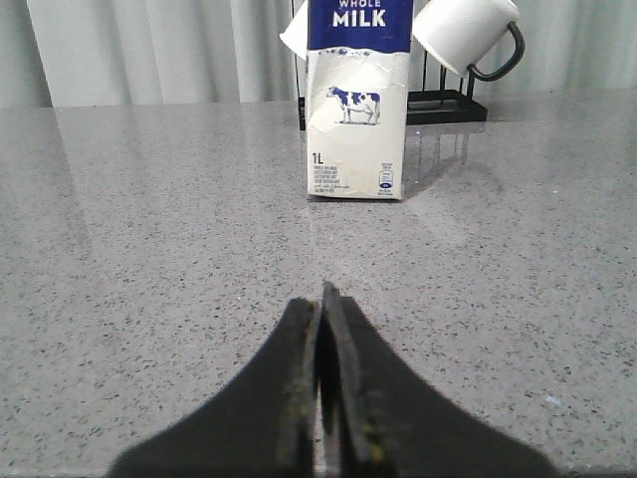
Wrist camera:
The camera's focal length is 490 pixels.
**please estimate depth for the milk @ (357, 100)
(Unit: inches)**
Around 13.6 in.

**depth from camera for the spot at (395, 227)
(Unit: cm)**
Around 34.1 cm.

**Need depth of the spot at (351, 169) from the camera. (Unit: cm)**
Around 36.8 cm.

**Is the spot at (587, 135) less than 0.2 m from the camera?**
No.

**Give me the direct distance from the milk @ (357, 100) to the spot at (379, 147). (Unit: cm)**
Around 3.8 cm.

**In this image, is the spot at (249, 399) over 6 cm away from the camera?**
Yes.

